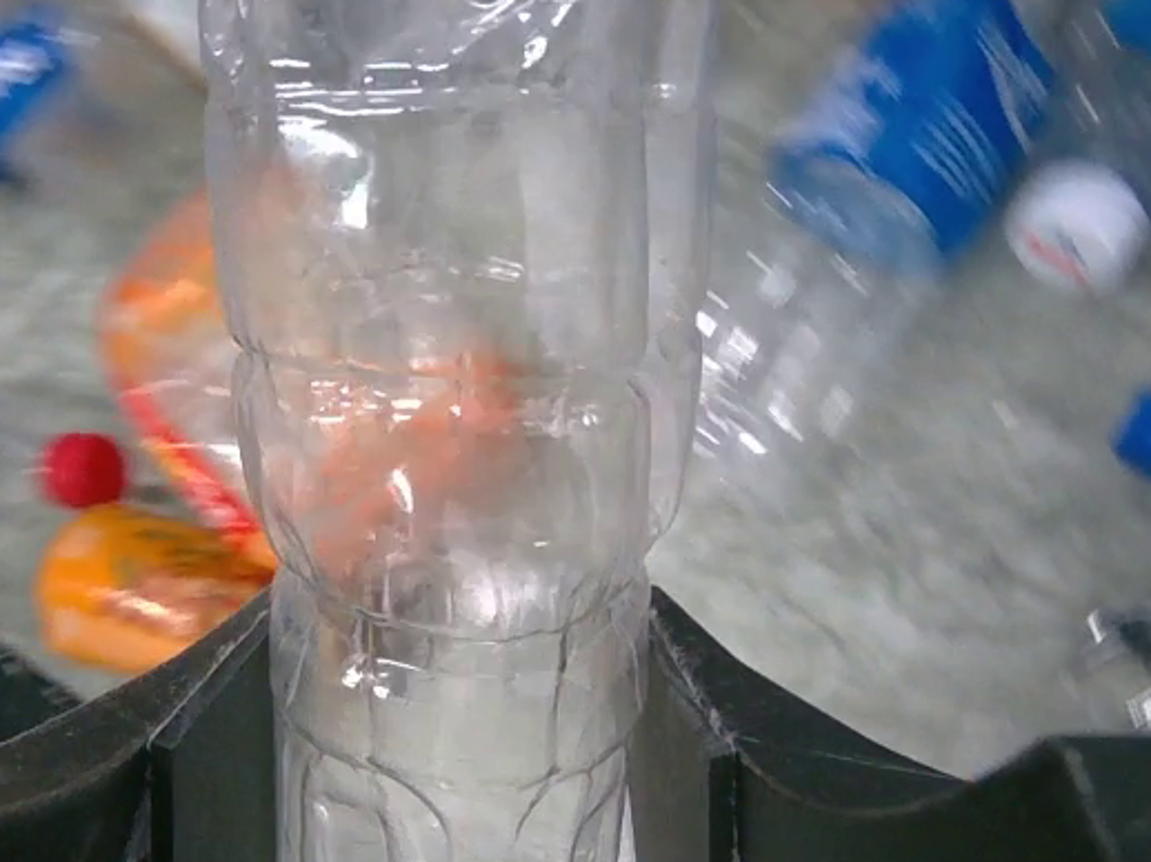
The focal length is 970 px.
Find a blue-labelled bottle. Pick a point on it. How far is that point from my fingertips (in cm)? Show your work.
Where the fingertips would meet: pixel (469, 603), depth: about 14.9 cm
Blue-labelled bottle: pixel (903, 147), depth: about 27.7 cm
Forward = object depth - fingertip depth = 27.7 - 14.9 = 12.8 cm
Right of the fingertips: about 12.0 cm
Down from the fingertips: about -11.5 cm
Total distance = sqrt(forward^2 + right^2 + down^2) = sqrt(12.8^2 + 12.0^2 + (-11.5)^2) = 21.0 cm
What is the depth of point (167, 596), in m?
0.33
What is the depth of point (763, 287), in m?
0.34
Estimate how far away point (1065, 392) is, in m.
0.31
